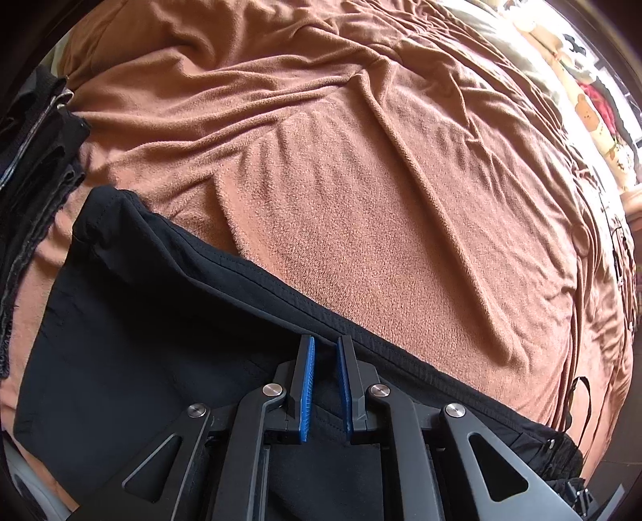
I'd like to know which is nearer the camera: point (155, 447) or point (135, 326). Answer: point (155, 447)
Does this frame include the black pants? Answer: yes
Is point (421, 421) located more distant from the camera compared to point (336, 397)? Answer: no
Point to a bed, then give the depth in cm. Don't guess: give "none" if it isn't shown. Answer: (361, 180), 16.6 cm
